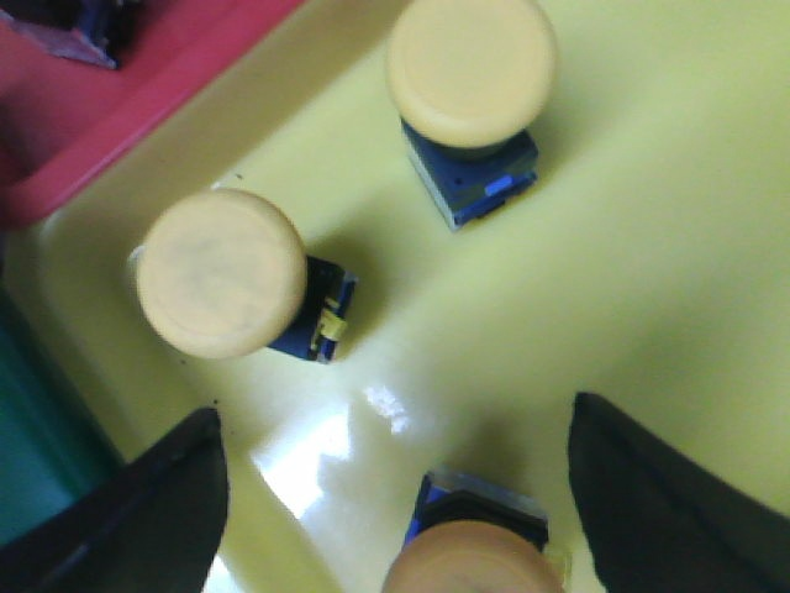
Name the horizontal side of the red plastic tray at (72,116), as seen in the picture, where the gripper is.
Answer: right
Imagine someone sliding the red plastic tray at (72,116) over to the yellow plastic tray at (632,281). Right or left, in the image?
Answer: right
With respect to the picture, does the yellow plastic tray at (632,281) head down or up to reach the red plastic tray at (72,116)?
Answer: up
